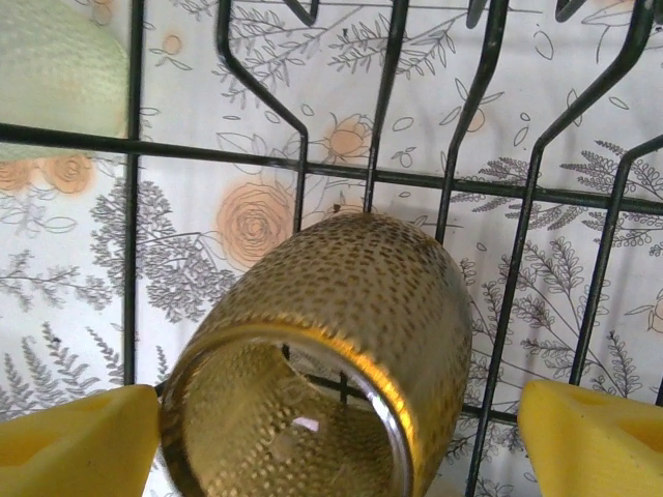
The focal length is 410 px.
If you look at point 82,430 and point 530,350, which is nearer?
point 82,430

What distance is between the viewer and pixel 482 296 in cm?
16.0

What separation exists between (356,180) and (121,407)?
0.383ft

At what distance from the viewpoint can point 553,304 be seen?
15.4 cm

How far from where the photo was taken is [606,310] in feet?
0.492

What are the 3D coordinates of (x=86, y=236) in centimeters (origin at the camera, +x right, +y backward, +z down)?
(-12.6, -20.4, -0.6)

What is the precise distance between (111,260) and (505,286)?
18.5cm

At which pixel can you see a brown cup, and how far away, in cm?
(342, 353), 7.7 cm

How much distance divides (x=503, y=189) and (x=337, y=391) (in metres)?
0.101

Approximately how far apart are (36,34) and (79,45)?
0.022 metres

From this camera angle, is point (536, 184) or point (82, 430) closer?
point (82, 430)

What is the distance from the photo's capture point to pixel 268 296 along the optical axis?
3.47 inches

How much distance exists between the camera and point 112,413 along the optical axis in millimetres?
76

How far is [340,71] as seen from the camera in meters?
0.161

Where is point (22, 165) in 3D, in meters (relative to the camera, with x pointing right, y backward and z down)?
(-0.162, -0.207, -0.043)

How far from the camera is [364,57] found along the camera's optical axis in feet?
0.519

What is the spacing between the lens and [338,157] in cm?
16.6
